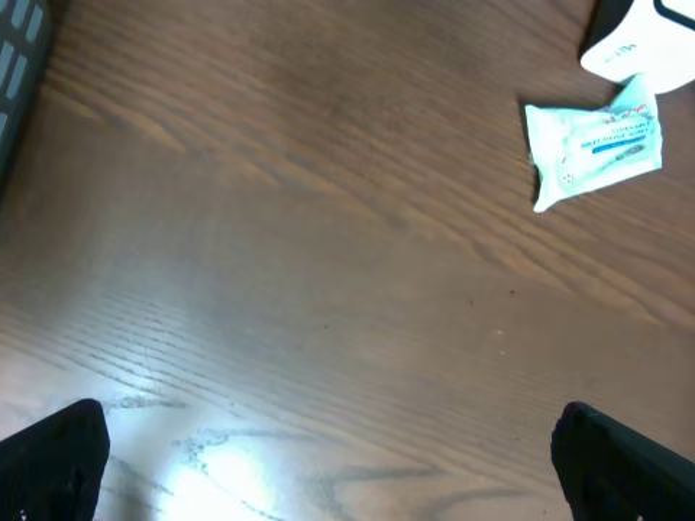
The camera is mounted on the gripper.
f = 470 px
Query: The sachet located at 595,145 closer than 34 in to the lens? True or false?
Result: true
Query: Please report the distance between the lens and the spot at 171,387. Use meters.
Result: That's 0.354 m.
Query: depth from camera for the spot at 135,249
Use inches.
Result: 13.4 in, roughly.
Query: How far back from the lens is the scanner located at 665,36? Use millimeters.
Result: About 359 mm.
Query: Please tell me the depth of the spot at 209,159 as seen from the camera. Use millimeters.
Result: Around 348 mm.
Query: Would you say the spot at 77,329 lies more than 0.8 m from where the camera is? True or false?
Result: false
